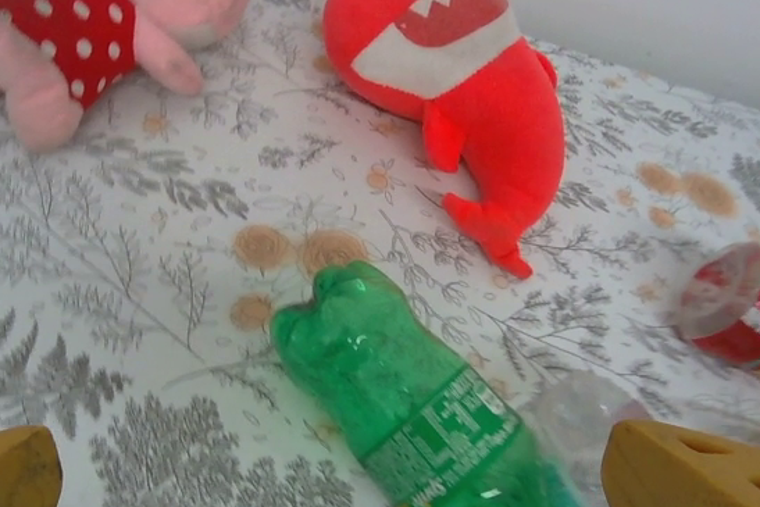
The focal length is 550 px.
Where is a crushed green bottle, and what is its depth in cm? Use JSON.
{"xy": [416, 442], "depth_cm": 19.7}
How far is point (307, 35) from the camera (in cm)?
40.0
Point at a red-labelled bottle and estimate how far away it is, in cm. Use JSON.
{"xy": [731, 310], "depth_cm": 28.0}
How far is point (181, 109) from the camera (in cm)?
33.8
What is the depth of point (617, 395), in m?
0.241
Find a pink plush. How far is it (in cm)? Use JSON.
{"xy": [110, 4], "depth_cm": 29.5}
